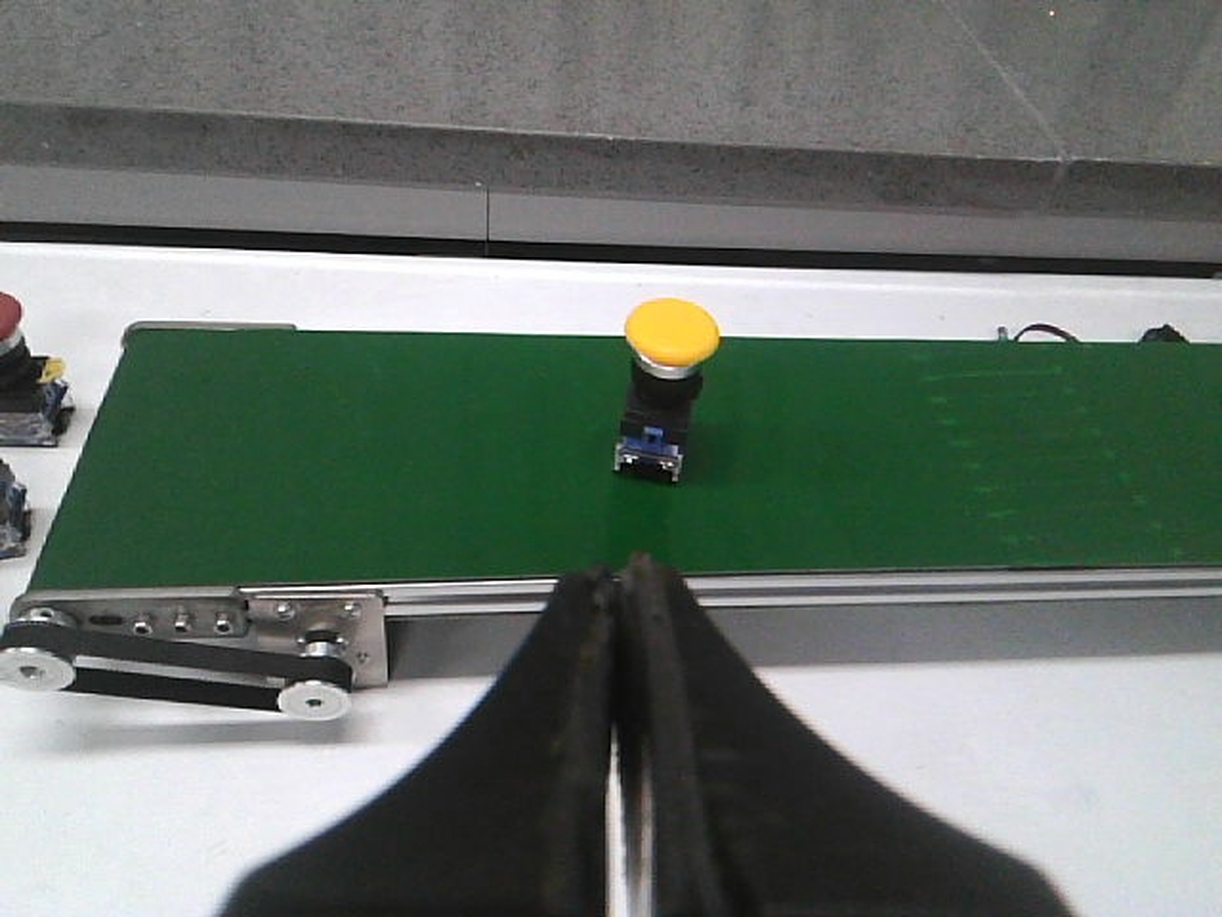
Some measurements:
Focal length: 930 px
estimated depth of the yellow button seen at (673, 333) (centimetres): 36.3
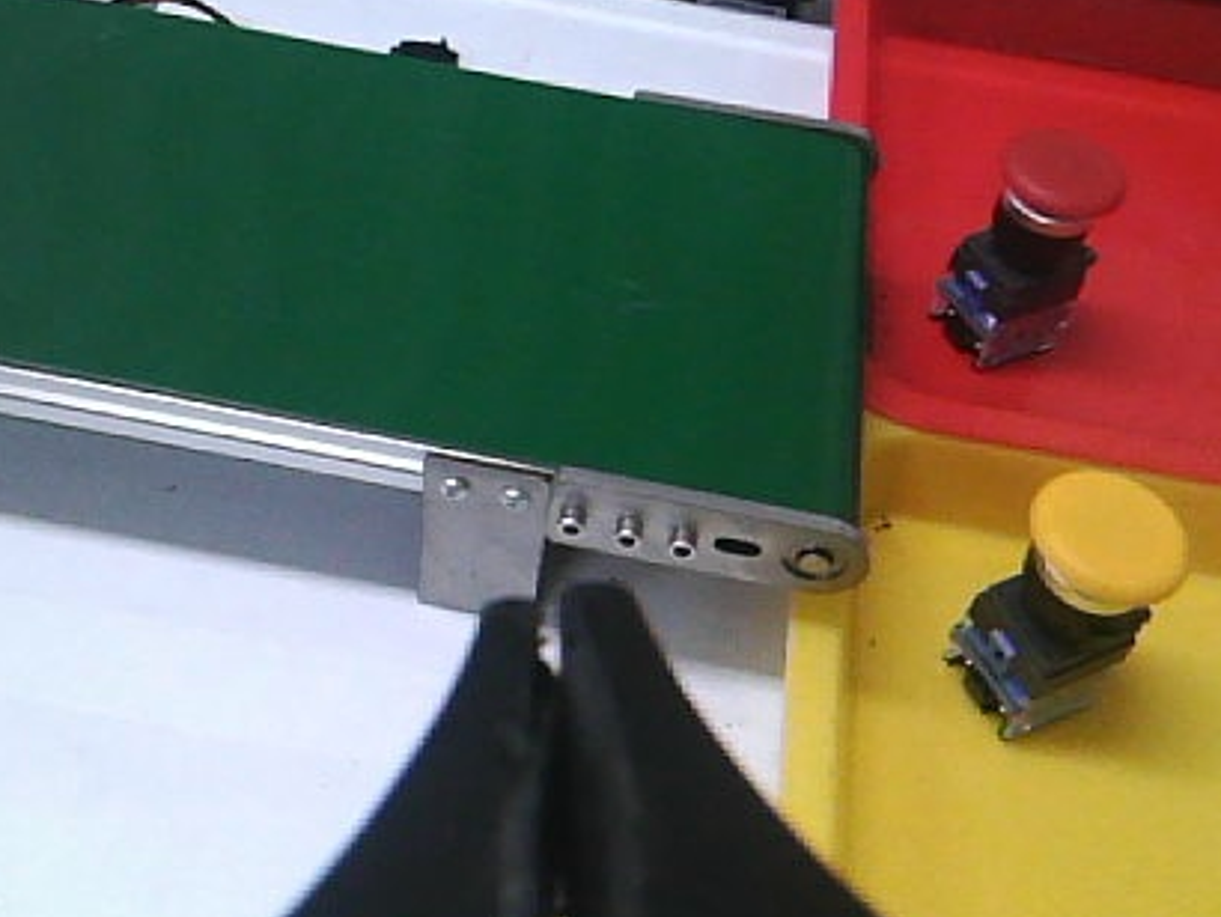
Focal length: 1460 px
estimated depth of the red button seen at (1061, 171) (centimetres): 44.6
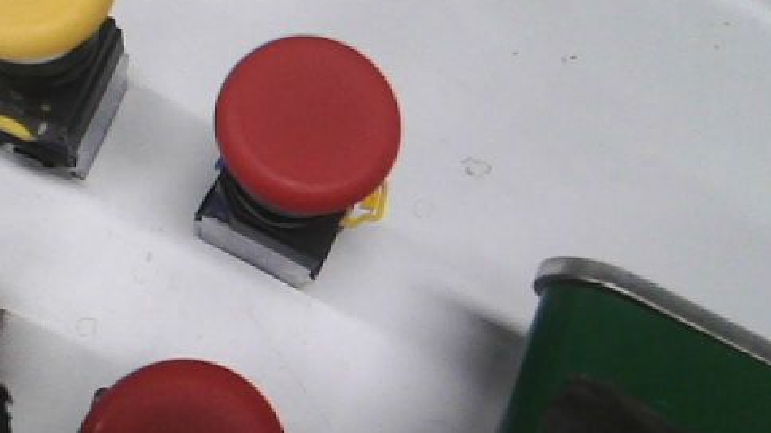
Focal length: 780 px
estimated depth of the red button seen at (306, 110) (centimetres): 15.7
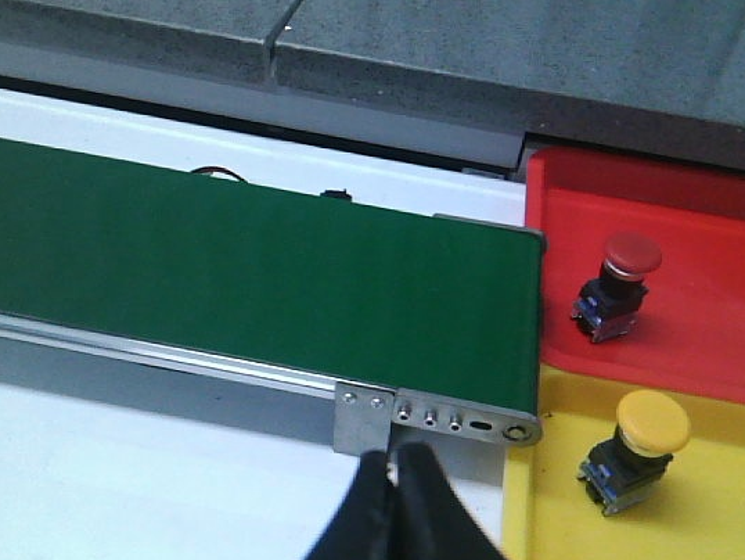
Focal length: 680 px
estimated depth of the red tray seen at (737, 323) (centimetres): 51.6
